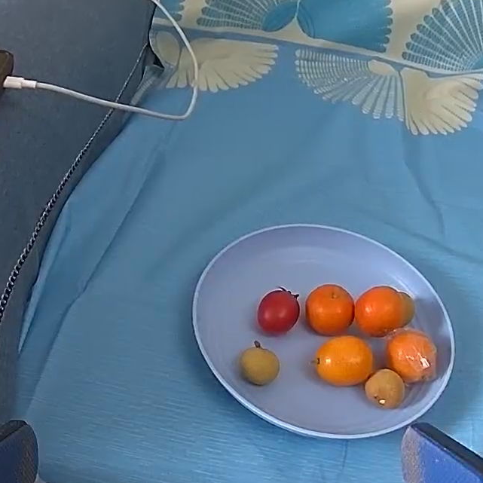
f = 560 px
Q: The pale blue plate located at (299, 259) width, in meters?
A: 0.194 m or so.
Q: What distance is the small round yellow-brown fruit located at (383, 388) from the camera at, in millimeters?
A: 366 mm, roughly.
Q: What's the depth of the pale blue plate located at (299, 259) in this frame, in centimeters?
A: Estimated at 45.6 cm.
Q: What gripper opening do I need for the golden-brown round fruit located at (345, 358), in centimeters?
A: The golden-brown round fruit located at (345, 358): about 4.1 cm.
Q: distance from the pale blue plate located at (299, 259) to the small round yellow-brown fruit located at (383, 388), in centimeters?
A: Approximately 13.7 cm.
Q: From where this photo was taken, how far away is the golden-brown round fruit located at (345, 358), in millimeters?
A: Looks like 371 mm.
